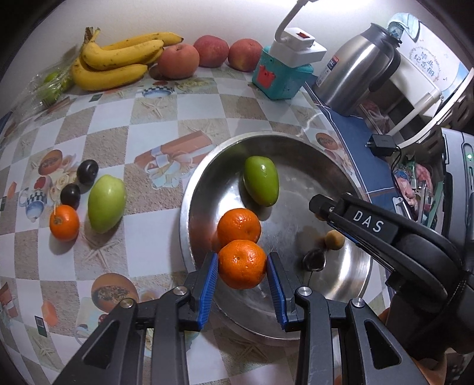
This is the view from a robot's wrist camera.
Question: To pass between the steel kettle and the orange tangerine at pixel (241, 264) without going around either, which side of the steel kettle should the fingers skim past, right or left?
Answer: left

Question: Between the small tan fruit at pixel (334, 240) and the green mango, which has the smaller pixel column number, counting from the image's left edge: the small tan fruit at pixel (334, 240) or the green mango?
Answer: the green mango

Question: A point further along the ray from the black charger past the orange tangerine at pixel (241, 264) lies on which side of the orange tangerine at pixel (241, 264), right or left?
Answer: left

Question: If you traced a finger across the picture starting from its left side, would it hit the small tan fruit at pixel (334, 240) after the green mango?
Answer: yes

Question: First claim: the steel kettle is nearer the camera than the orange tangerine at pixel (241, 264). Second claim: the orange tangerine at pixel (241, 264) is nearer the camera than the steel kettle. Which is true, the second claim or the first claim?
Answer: the second claim

